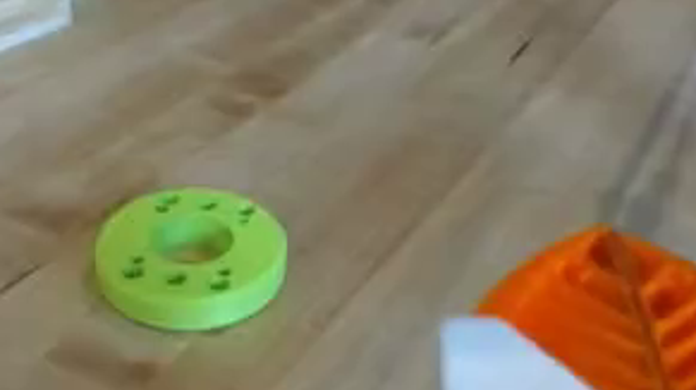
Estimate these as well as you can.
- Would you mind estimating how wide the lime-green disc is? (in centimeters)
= 8.6
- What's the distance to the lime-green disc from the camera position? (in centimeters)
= 42.9
